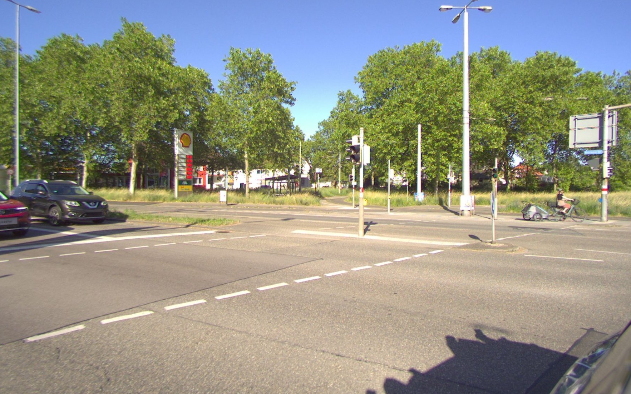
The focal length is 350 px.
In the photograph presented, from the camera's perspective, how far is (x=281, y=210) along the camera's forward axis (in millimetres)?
24534

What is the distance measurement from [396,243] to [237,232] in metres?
5.24

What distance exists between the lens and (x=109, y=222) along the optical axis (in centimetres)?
1428

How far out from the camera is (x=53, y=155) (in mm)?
44964

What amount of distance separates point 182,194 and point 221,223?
24.2 metres

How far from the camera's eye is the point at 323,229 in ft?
41.4

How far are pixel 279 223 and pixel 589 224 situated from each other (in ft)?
46.7

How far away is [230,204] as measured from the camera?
30107 millimetres

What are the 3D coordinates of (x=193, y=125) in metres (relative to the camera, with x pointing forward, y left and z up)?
(31.90, 11.18, 6.31)

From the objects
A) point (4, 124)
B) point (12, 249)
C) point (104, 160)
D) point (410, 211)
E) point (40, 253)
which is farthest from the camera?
point (104, 160)

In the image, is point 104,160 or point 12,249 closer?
point 12,249

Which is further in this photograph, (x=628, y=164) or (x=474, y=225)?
(x=628, y=164)

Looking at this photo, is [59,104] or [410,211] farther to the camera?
[59,104]

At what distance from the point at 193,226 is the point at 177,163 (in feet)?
77.5

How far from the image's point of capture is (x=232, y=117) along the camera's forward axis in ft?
104

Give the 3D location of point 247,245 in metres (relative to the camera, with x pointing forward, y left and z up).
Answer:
(9.19, 1.78, -1.21)

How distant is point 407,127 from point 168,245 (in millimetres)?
38131

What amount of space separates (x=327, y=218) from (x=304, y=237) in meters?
7.68

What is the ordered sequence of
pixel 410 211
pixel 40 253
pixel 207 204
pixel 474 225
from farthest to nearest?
pixel 207 204 → pixel 410 211 → pixel 474 225 → pixel 40 253

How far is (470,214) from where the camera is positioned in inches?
878

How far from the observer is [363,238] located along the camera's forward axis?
10.5m

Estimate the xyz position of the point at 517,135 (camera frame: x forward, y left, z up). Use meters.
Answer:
(46.42, -25.93, 7.69)

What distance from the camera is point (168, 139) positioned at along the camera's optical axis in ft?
130
